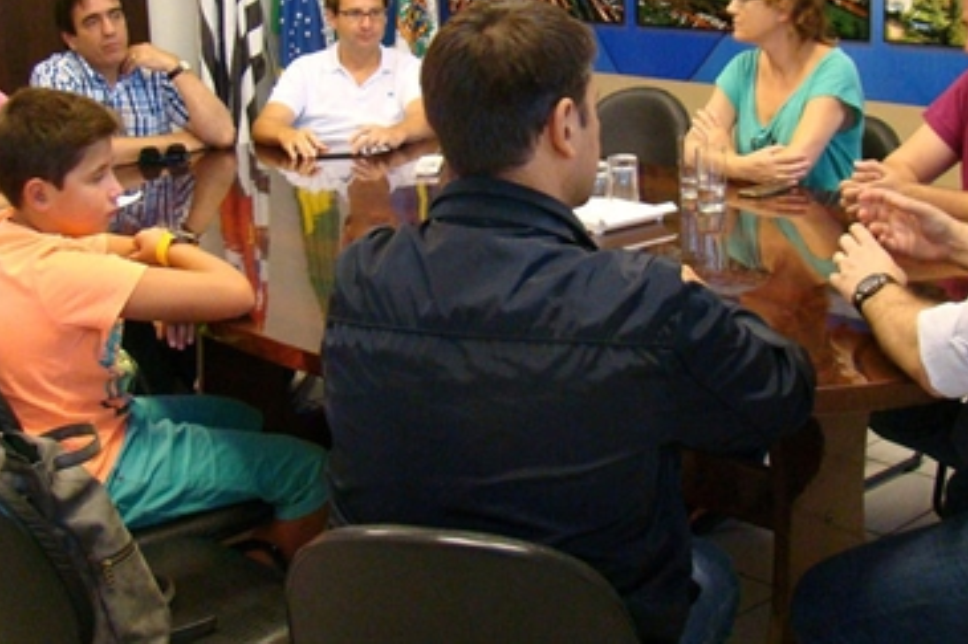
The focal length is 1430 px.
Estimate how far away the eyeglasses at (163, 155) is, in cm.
399.6
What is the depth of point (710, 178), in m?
2.87
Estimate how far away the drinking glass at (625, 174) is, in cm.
303.1
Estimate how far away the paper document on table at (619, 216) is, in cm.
282.8
